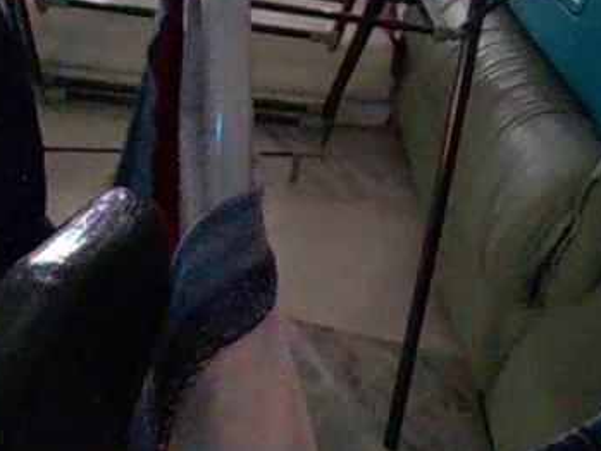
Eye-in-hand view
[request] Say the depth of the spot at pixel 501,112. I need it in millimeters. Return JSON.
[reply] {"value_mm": 826}
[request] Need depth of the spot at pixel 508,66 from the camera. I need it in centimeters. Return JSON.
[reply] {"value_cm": 87.3}
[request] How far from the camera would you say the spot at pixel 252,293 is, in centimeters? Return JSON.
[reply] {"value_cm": 9.1}
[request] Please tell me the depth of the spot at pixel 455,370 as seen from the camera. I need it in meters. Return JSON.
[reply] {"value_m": 1.000}
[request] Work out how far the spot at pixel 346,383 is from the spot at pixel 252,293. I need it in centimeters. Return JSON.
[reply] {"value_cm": 89.6}
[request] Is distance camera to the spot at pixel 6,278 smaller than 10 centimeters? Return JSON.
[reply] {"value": true}
